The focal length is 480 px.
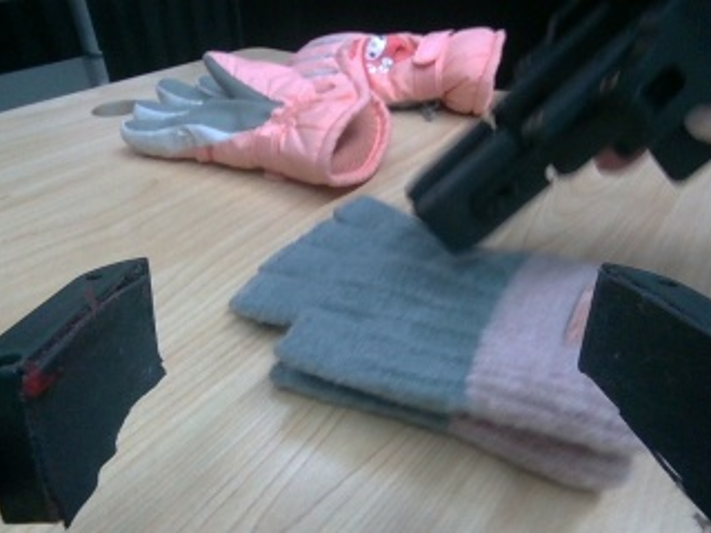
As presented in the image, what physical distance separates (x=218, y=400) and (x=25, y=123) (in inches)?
15.00

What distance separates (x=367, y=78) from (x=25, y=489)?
15.44 inches

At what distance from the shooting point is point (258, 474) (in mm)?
151

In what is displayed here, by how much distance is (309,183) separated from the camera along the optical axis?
31.3cm

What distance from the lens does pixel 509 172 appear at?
0.153 metres

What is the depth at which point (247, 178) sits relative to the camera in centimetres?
31.9

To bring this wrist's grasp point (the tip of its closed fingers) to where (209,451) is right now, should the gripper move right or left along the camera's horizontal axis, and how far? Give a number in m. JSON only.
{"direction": "left", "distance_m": 0.051}

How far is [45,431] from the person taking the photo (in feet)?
0.204

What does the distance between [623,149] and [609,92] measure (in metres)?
0.017

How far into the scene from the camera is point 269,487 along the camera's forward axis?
0.486ft

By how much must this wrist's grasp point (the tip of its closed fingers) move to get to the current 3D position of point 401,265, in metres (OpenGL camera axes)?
(0.016, 0.008, -0.087)

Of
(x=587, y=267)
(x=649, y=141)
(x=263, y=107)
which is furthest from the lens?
(x=263, y=107)

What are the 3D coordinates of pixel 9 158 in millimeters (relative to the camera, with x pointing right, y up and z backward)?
(-262, 82, -347)

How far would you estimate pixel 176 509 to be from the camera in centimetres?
14.1

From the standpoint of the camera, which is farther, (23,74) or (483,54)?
(23,74)

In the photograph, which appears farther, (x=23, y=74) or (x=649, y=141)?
(x=23, y=74)

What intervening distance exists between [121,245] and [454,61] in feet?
0.951

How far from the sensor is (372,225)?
0.230 m

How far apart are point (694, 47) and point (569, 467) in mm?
116

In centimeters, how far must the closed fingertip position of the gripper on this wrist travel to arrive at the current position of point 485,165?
6.8

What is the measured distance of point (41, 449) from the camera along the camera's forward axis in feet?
0.201

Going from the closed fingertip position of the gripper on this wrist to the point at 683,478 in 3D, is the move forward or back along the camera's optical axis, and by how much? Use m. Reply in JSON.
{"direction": "back", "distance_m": 0.038}

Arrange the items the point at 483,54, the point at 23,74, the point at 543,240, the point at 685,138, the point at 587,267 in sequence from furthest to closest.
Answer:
the point at 23,74
the point at 483,54
the point at 543,240
the point at 587,267
the point at 685,138

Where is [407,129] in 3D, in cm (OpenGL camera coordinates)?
(4.1, 11.0, -39.1)

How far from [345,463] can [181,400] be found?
0.065 metres

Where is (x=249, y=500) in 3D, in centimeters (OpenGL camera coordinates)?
(-3.2, -7.1, -14.4)

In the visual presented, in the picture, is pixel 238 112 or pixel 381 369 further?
pixel 238 112
